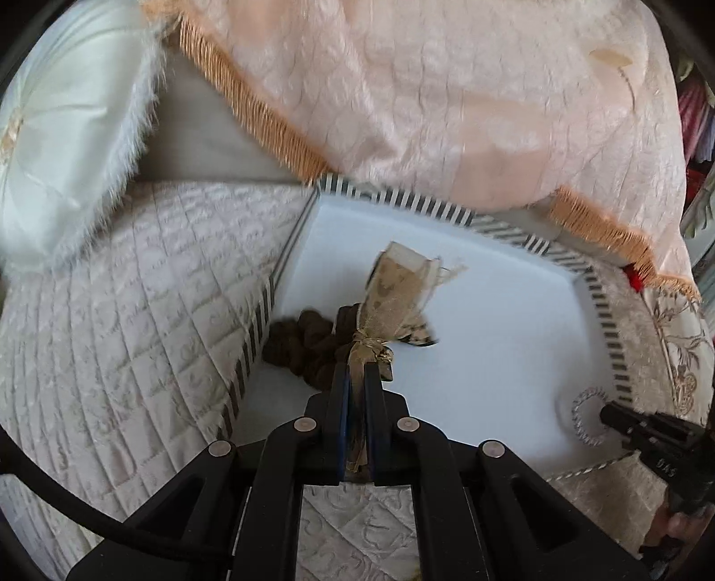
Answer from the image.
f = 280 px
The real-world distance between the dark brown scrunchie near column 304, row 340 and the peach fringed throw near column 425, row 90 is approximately 10.0 inches.
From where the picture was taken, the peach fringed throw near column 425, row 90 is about 8.1 inches away.
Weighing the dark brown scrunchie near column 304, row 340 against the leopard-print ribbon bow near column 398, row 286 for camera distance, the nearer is the leopard-print ribbon bow.
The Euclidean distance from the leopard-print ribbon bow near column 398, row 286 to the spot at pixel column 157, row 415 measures 6.8 inches.
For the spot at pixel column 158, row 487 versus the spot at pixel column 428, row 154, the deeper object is the spot at pixel column 428, row 154.
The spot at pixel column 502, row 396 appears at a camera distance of 6.9 inches.
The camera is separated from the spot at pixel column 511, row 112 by 7.7 inches.
